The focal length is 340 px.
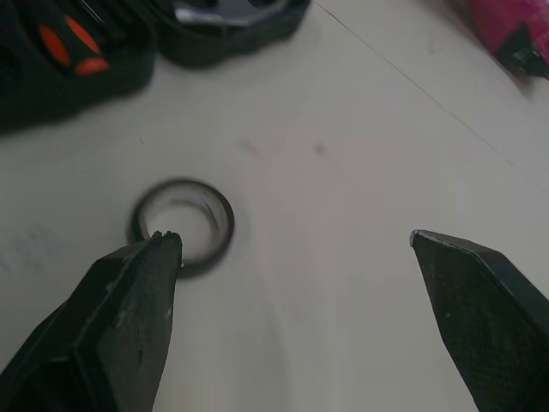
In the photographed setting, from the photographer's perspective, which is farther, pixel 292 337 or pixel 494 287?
pixel 292 337

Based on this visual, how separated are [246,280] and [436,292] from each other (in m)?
0.096

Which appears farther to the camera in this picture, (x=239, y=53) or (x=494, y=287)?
(x=239, y=53)

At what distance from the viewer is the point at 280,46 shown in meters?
0.273

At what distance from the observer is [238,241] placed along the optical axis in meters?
0.173

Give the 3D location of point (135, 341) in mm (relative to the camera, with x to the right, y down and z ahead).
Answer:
(-27, 26, 65)

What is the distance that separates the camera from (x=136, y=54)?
0.197 meters

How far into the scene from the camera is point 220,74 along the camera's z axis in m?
0.235

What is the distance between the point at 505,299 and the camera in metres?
0.061

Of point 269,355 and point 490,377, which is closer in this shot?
point 490,377

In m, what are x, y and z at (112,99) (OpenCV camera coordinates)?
(-0.095, -0.064, 0.197)

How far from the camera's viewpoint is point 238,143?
0.677 ft

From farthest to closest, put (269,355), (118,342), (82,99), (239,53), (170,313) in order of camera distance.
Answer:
1. (239,53)
2. (82,99)
3. (269,355)
4. (170,313)
5. (118,342)

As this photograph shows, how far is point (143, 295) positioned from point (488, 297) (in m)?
0.070

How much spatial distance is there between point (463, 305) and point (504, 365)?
1.5 centimetres

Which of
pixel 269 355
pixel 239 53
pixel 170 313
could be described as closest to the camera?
pixel 170 313

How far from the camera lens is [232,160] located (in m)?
0.199

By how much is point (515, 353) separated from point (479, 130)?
0.942ft

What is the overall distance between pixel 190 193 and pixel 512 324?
147 millimetres

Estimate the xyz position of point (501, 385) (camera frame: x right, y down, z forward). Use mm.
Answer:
(43, 33, 62)

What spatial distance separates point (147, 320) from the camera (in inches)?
2.79

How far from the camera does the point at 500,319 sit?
0.203 feet

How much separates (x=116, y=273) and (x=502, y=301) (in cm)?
7.3
